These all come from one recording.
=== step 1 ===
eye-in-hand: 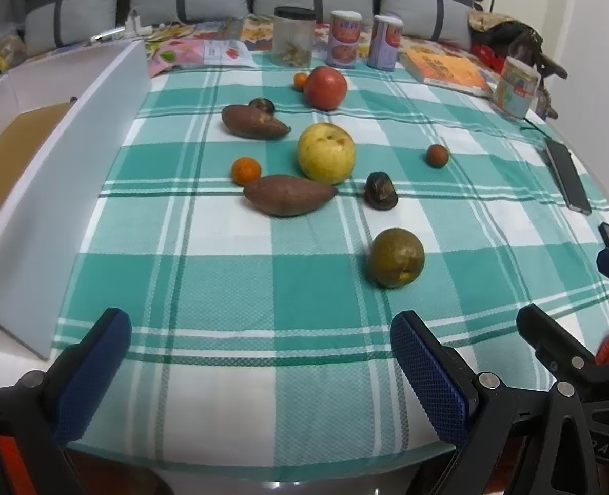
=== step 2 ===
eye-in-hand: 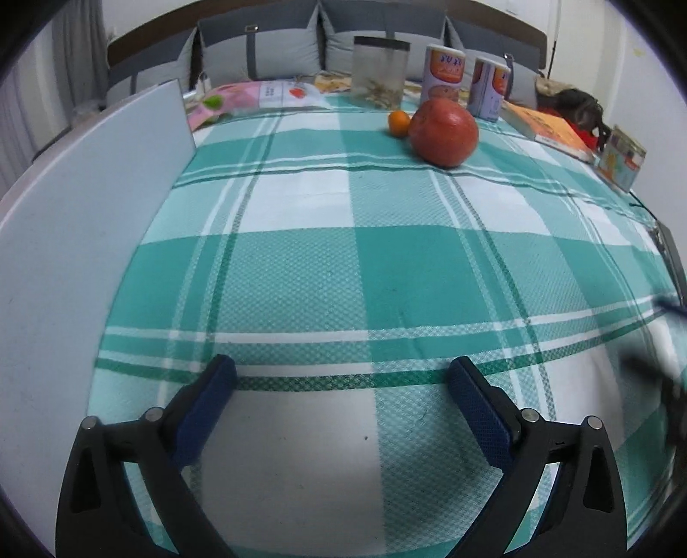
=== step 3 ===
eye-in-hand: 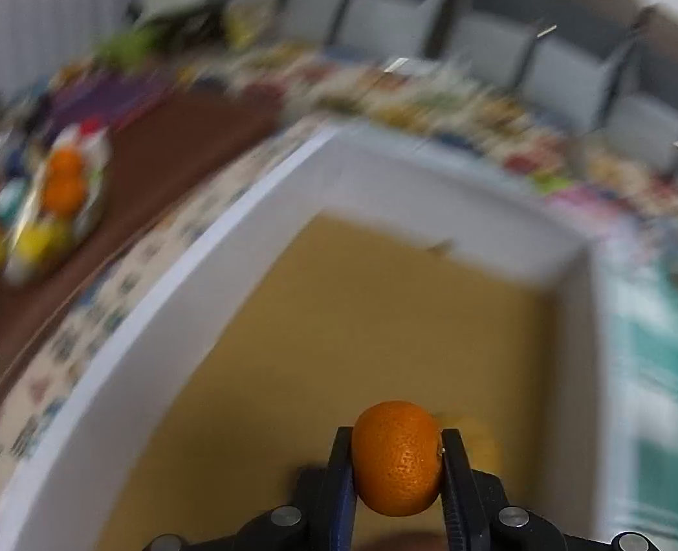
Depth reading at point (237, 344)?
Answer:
31.6cm.
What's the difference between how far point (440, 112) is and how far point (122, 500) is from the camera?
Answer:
69.7cm.
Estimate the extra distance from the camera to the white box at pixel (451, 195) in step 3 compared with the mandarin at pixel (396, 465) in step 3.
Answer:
29.9cm.
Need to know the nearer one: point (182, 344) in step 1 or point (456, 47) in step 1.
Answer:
Point (182, 344) in step 1.
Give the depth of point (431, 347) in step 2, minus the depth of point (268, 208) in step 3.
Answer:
-20.6cm.
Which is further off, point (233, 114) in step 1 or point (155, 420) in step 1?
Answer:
Point (233, 114) in step 1.
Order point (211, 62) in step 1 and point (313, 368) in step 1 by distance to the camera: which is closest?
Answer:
Point (313, 368) in step 1.
